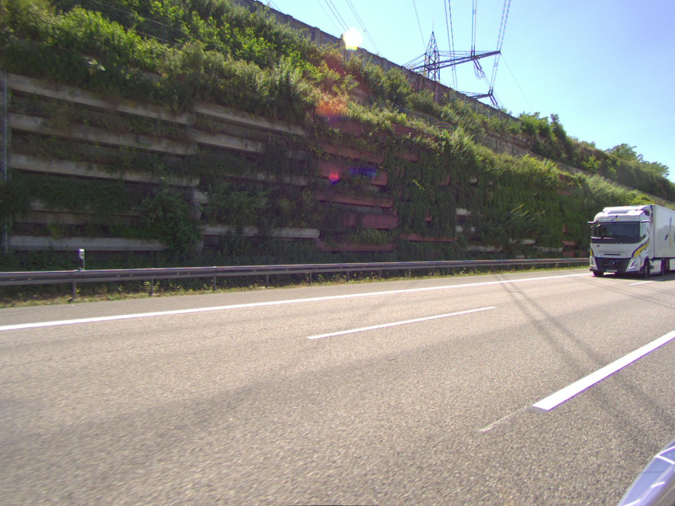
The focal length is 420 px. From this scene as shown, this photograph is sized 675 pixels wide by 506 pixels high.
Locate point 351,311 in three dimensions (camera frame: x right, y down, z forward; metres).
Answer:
(0.31, 1.28, 9.57)

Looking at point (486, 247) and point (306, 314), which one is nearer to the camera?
point (306, 314)

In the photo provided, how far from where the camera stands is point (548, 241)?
37.1 meters

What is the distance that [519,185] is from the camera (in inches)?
1372

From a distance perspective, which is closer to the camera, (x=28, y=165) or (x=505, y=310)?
(x=505, y=310)

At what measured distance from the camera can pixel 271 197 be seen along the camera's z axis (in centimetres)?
1883

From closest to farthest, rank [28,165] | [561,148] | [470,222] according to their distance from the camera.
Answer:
[28,165] < [470,222] < [561,148]

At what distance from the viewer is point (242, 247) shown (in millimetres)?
17505

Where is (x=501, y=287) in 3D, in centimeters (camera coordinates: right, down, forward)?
(604, 121, 1551)

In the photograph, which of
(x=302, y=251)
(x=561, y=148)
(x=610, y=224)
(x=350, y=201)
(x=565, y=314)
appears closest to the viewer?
(x=565, y=314)

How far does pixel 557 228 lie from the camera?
1533 inches

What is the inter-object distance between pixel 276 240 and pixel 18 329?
12189 mm

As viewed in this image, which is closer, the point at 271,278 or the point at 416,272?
the point at 271,278

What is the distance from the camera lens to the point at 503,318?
8873mm

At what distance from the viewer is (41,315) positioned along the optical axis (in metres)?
8.45

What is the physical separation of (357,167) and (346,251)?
15.6 ft

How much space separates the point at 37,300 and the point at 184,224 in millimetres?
6203

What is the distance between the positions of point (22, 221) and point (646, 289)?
71.3 feet

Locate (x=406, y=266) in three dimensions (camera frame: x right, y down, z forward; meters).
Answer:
(3.23, 0.59, 19.69)

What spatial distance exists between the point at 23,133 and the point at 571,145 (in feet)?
205

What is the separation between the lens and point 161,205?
14.9 m

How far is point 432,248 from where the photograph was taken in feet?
84.1

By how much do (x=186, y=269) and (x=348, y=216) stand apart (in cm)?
1063
